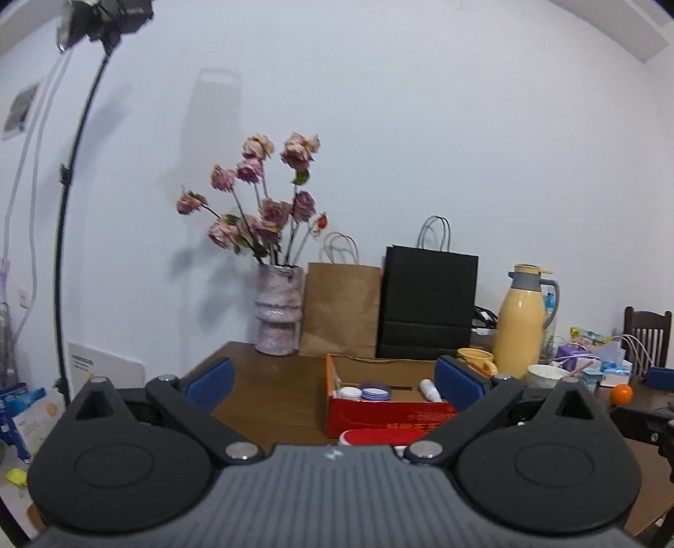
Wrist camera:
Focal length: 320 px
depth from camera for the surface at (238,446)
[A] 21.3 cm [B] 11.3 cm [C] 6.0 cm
[C]

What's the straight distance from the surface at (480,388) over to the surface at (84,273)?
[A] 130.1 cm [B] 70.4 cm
[A]

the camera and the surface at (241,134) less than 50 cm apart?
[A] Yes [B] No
[B]

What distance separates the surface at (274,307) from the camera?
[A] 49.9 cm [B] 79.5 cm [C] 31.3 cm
[B]

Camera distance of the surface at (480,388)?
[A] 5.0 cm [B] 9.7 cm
[B]

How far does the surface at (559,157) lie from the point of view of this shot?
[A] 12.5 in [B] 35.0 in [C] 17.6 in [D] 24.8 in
[B]

